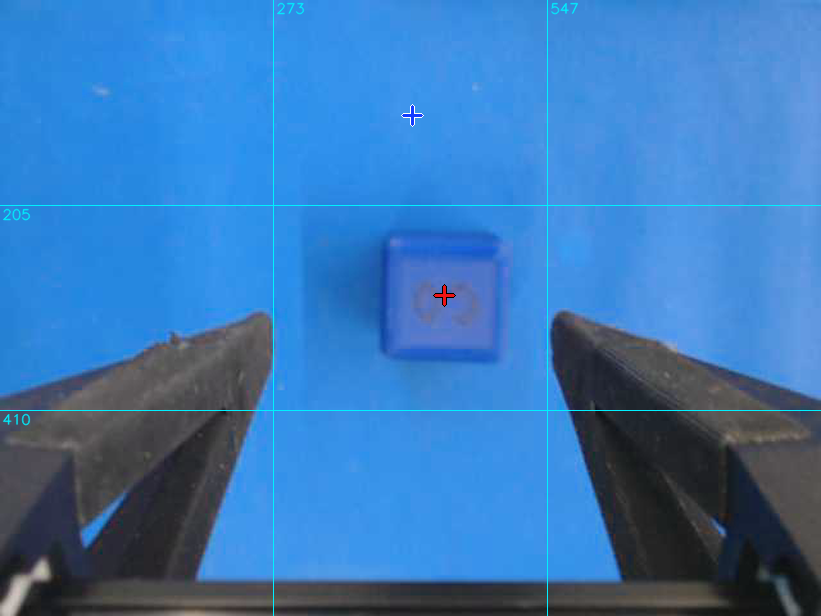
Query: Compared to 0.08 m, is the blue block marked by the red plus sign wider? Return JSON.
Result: {"estimate": false}
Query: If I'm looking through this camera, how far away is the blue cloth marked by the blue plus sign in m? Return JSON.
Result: {"estimate_m": 0.301}
